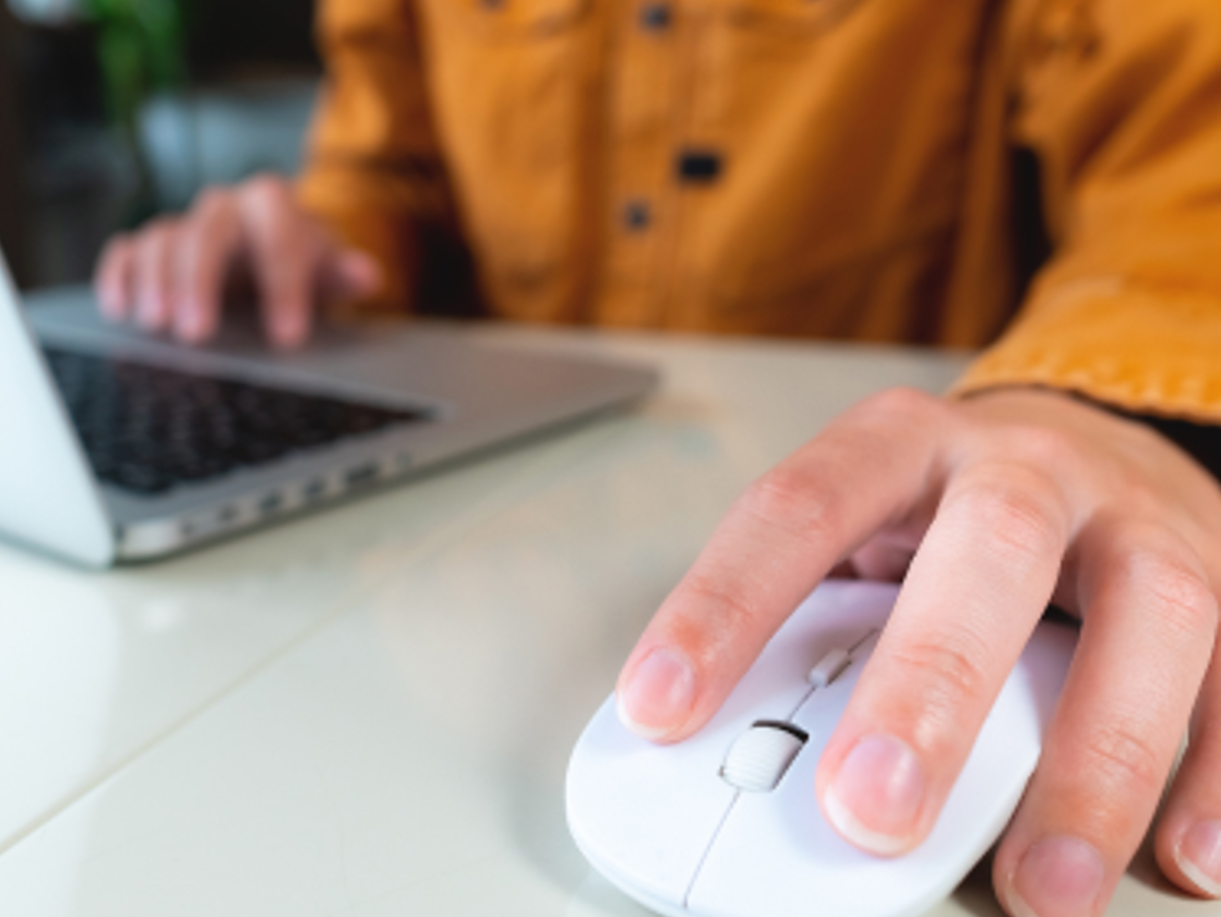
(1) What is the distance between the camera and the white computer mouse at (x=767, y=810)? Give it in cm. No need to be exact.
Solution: 21 cm
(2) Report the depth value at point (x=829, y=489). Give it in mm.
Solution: 242 mm
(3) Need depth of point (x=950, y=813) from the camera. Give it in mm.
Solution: 204 mm
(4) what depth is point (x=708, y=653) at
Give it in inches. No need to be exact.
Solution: 9 in
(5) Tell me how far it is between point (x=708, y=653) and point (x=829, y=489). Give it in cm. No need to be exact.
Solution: 4 cm
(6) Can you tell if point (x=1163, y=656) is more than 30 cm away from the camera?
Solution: no
